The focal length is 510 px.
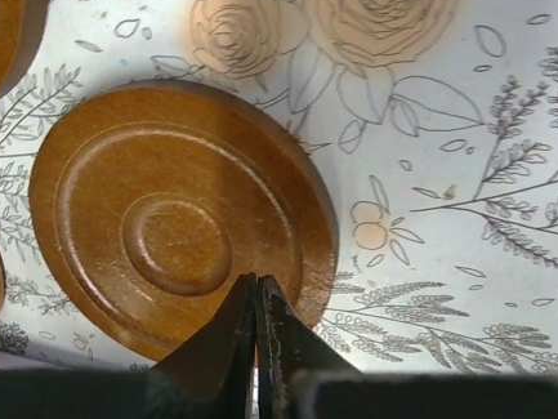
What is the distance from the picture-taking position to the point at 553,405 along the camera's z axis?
0.03m

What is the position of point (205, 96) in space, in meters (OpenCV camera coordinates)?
(-0.021, -0.032, 0.145)

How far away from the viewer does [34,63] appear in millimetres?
162

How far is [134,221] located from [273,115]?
61 mm

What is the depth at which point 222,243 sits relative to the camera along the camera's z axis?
6.59 inches

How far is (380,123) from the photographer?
0.15m

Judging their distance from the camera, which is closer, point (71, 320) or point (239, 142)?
point (239, 142)

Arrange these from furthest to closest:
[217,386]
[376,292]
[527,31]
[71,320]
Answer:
[71,320]
[376,292]
[527,31]
[217,386]

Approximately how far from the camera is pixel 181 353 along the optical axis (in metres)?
0.09

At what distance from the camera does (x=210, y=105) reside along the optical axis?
0.475 feet

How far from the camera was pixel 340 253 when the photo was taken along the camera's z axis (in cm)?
16.8

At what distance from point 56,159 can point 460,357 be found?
0.502ft

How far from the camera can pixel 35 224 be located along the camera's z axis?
0.18m

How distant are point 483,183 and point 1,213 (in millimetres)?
175

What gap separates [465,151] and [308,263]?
0.06 metres

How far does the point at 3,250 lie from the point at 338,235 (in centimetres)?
14.0

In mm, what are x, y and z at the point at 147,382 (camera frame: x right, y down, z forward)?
(-9, 11, 33)

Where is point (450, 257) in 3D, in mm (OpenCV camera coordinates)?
(54, 15, 160)

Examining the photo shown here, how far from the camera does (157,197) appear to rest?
16.5cm

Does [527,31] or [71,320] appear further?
[71,320]

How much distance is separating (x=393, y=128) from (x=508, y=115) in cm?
3.0

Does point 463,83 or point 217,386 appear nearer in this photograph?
point 217,386

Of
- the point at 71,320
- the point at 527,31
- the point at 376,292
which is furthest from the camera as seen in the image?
the point at 71,320
